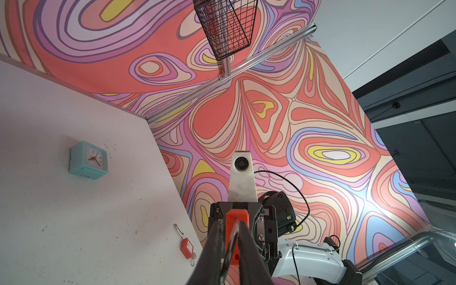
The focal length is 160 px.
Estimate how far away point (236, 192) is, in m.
0.25
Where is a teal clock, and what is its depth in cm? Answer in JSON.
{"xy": [89, 156], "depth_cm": 33.6}
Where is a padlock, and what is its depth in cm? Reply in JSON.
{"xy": [186, 244], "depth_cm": 53.6}
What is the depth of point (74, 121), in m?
0.38
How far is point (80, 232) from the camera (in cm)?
28.1
